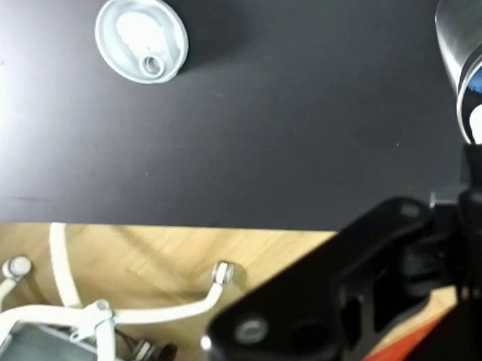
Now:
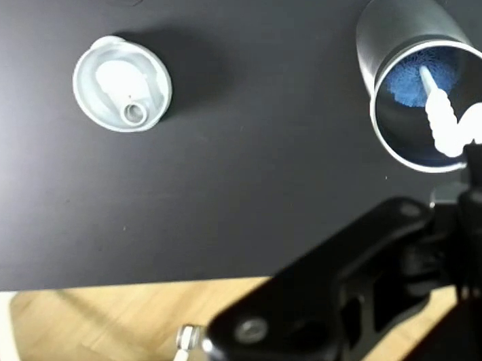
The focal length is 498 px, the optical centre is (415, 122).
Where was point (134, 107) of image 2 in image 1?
[152, 59]
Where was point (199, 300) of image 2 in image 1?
[233, 241]
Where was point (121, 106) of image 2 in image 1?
[140, 58]
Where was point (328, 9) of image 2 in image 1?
out of view
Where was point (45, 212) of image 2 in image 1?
[75, 153]
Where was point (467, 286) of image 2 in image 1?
on the gripper
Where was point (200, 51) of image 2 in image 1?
[216, 7]
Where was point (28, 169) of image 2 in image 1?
[59, 112]
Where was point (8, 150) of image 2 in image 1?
[40, 93]
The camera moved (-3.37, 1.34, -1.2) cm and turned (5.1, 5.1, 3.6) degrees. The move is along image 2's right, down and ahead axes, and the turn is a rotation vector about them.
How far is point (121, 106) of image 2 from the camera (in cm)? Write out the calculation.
In image 1: (140, 58)
Lens distortion: small
Corrected for the turn = (140, 58) rotated by (-5.1, -5.1, -3.6) degrees = (79, 120)
Parallax in x = 79 - 121 = -42 px
Pixels from centre = 79 - 415 = -336 px
Depth = (focal length * move right - pixels from centre * move ahead) / parallax = (498 * (-3.37) - (-336) * (-1.2)) / (-42) = (-1678.26 - 403.2) / (-42) = -2081.46 / (-42) = 49.6 cm
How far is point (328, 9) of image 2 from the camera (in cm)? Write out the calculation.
In image 1: out of view, so can't triangulate
Depth by eye ~ 50.7 cm
